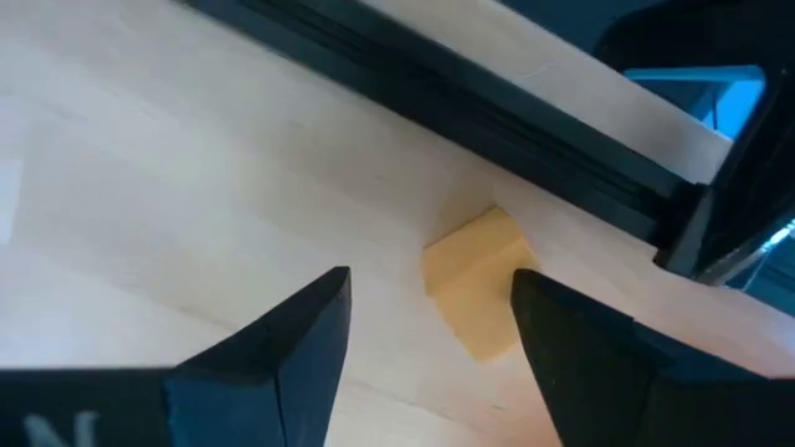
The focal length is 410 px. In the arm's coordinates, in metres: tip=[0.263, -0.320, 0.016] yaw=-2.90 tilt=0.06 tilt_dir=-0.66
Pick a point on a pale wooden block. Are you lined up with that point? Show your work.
Pale wooden block: at (478, 296)
Where the gripper would land: (437, 291)
Error right in the picture ≈ 0.011 m
Error up in the picture ≈ -0.001 m
Picture right, in the arm's axes = (cos(yaw), sin(yaw)) = (cos(-2.90), sin(-2.90)) = (-0.971, -0.239)
Picture up, in the arm's axes = (-sin(yaw), cos(yaw)) = (0.239, -0.971)
Move = error right × picture right + error up × picture up = 0.011 × (-0.971, -0.239) + (-0.001) × (0.239, -0.971) = (-0.011, -0.002) m
Goal = tip + move = (0.263, -0.320) + (-0.011, -0.002) = (0.252, -0.322) m
Length of the move = √((-0.011)² + (-0.002)²) = 0.011 m
Lined up (within 0.02 m)? 0.011 < 0.02, so yes
